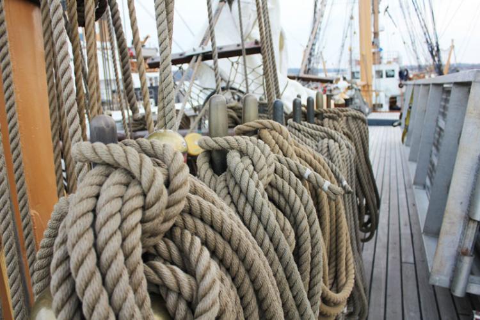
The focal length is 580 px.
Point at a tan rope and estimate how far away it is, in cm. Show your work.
Pixel: (286, 205)
Endpoints: (231, 137), (318, 311)
Apparent size = sqrt((318 - 231)^2 + (311 - 137)^2) = 195 px
True size ≈ 46.7 cm
Distance from the camera = focal length * true size / apparent size = 580 * 46.7 / 195 = 138.9 cm
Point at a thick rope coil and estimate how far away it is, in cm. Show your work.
Pixel: (325, 214)
Endpoints: (275, 122), (346, 303)
Apparent size = sqrt((346 - 275)^2 + (303 - 122)^2) = 194 px
True size ≈ 57.1 cm
Distance from the camera = focal length * true size / apparent size = 580 * 57.1 / 194 = 170.7 cm
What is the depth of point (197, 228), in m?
1.155
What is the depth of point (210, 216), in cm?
116.8
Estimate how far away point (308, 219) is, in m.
1.461
